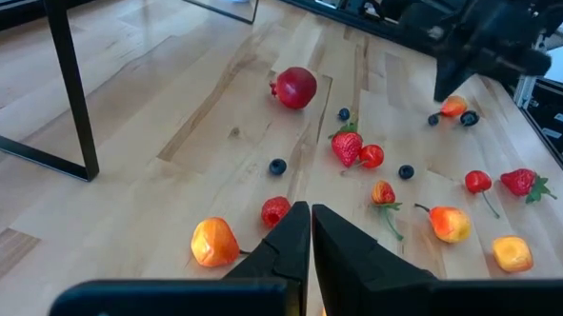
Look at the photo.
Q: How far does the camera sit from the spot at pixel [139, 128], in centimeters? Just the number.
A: 30
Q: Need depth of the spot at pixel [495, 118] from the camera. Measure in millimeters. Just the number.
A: 515
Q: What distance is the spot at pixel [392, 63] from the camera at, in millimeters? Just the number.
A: 561
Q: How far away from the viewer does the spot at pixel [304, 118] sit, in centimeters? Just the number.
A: 38
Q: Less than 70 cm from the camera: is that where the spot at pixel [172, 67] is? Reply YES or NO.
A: YES.
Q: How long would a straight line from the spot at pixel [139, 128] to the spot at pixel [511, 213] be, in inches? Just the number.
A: 16
